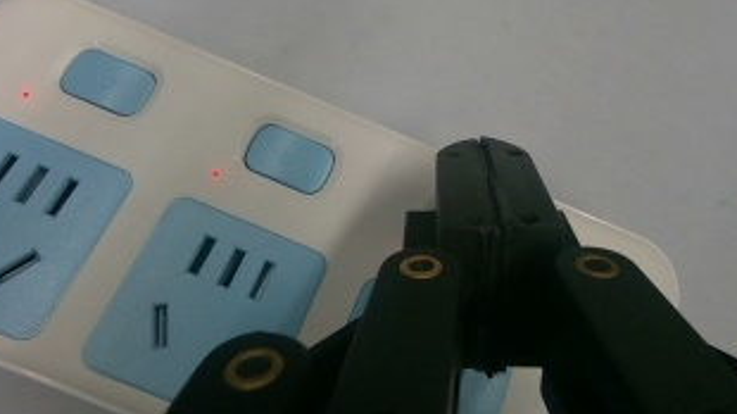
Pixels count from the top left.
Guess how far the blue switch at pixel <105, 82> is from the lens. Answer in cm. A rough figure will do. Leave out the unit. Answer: 11
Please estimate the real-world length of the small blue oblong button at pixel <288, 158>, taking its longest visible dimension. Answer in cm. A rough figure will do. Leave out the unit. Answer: 2
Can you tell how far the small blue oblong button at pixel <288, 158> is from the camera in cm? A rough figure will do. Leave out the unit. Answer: 11
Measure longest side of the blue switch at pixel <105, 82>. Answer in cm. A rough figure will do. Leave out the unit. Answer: 2
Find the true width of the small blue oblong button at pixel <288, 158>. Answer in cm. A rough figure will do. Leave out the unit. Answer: 1
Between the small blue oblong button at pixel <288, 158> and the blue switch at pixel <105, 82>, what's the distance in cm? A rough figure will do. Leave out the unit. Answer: 4
